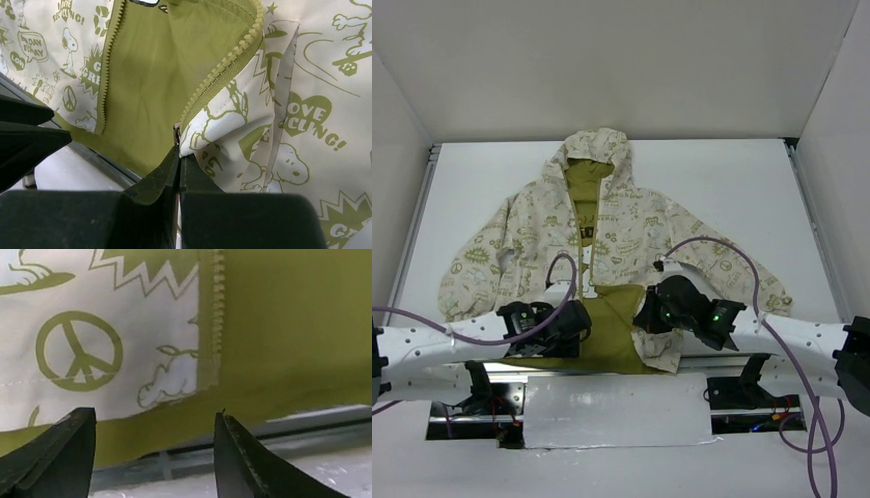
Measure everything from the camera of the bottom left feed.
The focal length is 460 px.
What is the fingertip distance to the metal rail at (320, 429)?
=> around 9.6 centimetres
